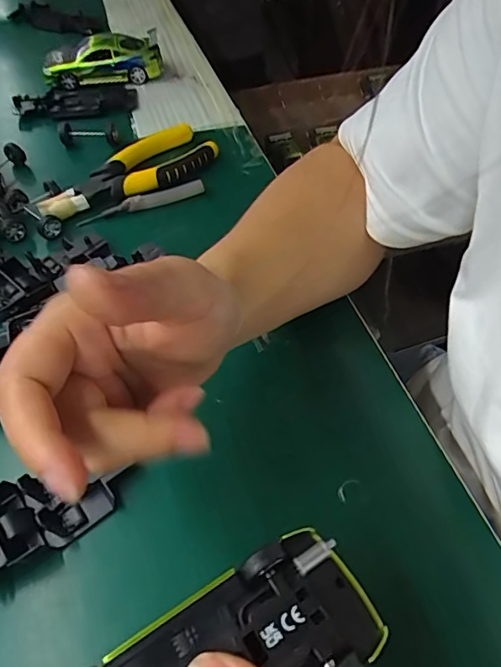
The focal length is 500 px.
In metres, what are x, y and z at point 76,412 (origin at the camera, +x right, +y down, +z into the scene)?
(-0.061, 0.028, 0.176)

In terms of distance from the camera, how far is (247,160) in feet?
1.55

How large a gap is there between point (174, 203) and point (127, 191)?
0.04 m

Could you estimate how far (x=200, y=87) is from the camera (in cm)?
54.4

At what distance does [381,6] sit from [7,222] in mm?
1554

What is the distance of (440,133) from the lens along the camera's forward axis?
0.27m

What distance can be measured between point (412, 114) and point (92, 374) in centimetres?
23.0

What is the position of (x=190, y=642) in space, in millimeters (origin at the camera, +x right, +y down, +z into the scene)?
(-21, 106, 172)

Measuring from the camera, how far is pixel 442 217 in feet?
0.98

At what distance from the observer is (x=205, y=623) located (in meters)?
0.18

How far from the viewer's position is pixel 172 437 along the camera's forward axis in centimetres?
19.0

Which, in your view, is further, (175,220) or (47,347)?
(175,220)

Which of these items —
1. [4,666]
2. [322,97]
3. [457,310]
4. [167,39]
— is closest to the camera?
[4,666]

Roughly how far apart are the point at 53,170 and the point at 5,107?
95mm

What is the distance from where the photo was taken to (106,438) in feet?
0.59

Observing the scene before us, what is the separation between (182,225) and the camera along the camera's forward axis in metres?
0.42

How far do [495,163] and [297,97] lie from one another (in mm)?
791

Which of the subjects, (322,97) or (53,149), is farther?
(322,97)

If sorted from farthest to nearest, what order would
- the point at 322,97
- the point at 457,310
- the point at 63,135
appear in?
the point at 322,97 → the point at 63,135 → the point at 457,310

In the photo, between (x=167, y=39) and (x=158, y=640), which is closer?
(x=158, y=640)

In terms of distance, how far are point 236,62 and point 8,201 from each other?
2.510 feet

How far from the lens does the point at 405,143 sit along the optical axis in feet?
0.96

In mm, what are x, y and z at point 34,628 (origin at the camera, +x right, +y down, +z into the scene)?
(-103, 141, 240)
